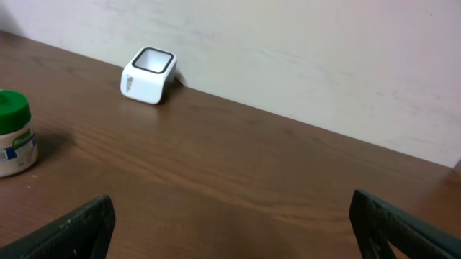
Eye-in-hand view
- Turning the picture 90 degrees clockwise into portrait, which half would hold the jar, the top or bottom?
- Top.
- To close the horizontal gap between the jar and the gripper by moving only the gripper, should it be shifted left or right?
- Left.
- Is the green lid inside a full-height crop that spans from the image's right edge to the gripper?
- No.
